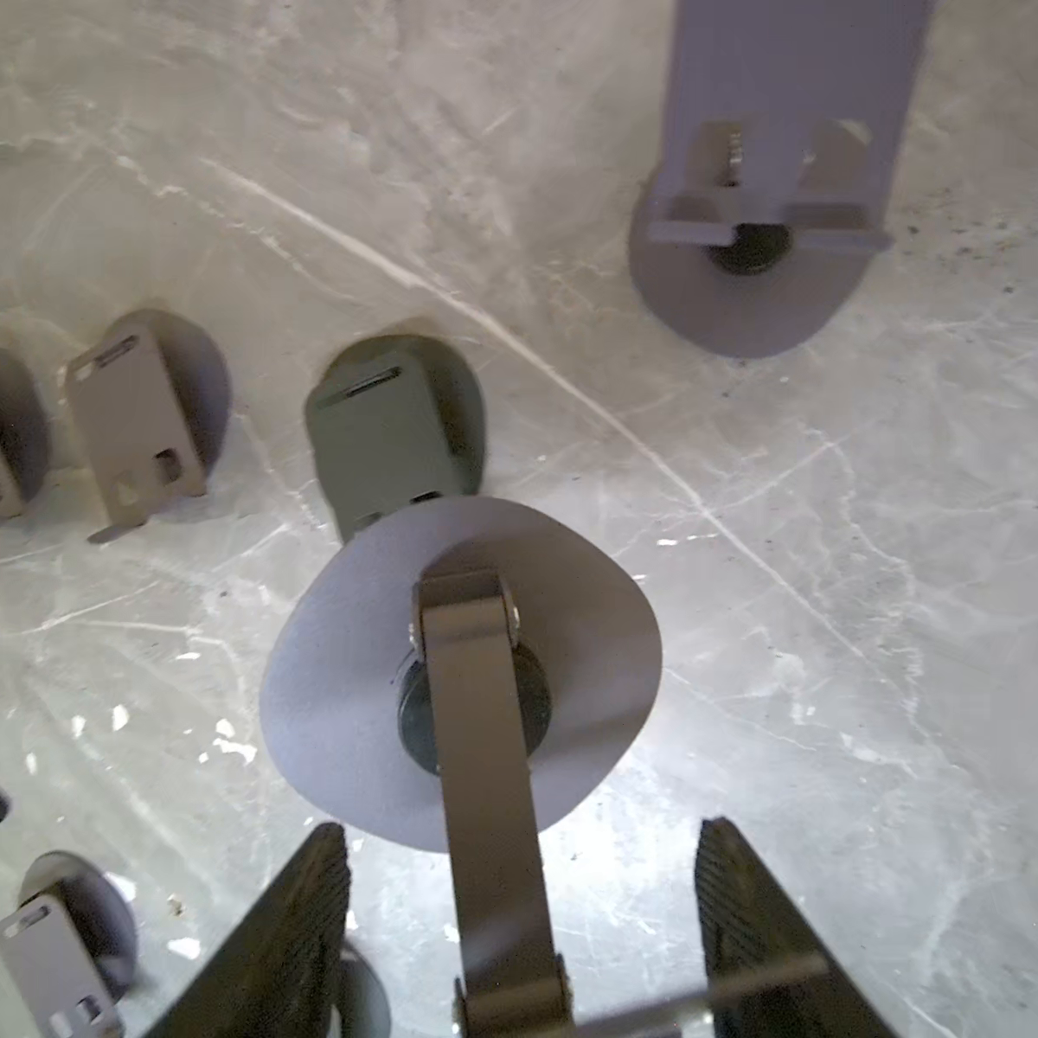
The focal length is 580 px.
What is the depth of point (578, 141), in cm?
23.0
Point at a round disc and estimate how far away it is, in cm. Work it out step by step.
Position in the image: (743, 315)
Edges: (629, 255), (833, 314)
Span in the image = sqrt((833 - 629)^2 + (314 - 255)^2) = 212 px
True span ≈ 7.7 cm
Distance = focal length * true span / span in the image = 580 * 7.7 / 212 = 21.1 cm
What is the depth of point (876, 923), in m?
0.224
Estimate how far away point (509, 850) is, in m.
0.099
